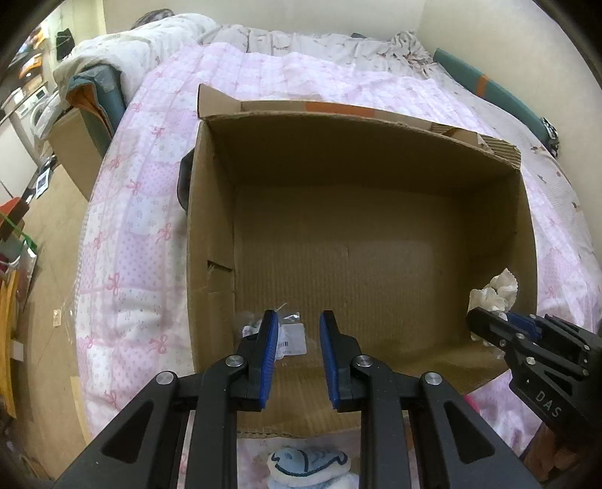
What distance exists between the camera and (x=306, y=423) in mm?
109

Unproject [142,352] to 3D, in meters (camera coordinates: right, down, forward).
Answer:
(-0.145, 0.090, 0.165)

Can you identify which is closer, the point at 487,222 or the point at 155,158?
the point at 487,222

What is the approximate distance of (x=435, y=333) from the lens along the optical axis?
206 millimetres

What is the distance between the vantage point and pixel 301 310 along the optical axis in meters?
0.201

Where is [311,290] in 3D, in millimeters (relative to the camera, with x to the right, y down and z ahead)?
(12, 31, 205)

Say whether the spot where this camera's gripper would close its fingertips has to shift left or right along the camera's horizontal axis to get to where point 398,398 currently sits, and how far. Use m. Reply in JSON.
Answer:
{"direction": "right", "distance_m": 0.030}

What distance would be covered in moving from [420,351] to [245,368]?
20.3 centimetres

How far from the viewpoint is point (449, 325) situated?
0.690 ft

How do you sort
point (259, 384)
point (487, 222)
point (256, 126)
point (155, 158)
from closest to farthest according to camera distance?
point (259, 384)
point (256, 126)
point (487, 222)
point (155, 158)

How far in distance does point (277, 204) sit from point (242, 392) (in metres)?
0.175

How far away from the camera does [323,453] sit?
133 millimetres

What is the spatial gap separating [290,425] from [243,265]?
140 mm

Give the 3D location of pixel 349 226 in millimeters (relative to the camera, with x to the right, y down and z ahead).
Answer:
(49, -28, 217)

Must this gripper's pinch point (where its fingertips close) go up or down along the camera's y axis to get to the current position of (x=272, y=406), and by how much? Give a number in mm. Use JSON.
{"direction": "down", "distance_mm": 63}

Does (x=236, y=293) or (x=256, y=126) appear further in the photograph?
(x=236, y=293)

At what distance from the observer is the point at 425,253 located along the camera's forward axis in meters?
0.222

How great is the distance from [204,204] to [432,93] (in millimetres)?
878

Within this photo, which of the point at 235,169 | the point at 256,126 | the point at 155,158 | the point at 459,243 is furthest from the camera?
the point at 155,158

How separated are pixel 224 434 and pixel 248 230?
0.180m

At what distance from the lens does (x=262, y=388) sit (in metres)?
0.068

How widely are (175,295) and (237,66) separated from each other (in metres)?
0.653

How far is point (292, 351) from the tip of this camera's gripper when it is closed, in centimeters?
7.5

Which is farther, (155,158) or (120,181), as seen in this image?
(155,158)

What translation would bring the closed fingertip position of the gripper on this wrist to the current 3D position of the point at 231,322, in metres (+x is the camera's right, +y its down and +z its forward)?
(-0.053, 0.019, 0.046)

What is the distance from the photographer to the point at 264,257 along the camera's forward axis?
0.678 ft

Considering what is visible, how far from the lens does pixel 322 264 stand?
210 mm
